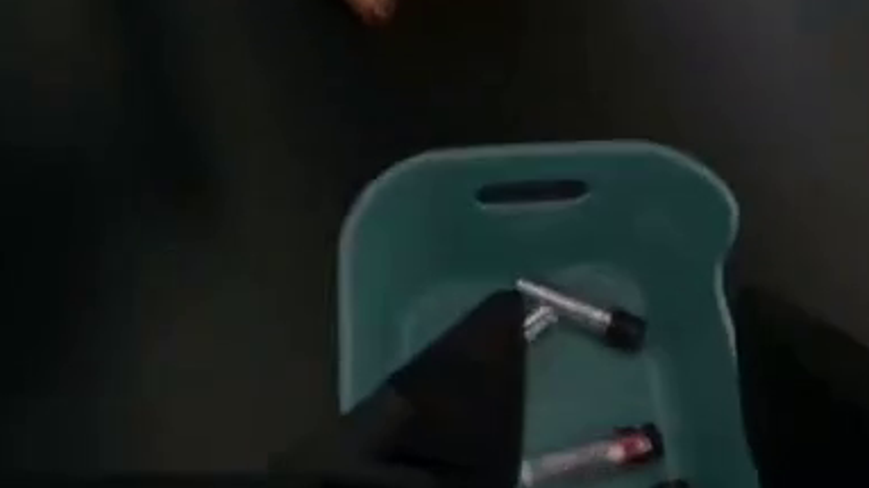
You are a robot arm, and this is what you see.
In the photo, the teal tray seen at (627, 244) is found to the right of the gripper.
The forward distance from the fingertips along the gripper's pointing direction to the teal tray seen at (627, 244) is 11.2 centimetres.
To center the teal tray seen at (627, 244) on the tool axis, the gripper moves 1.4 centimetres to the right and 3.9 centimetres down.
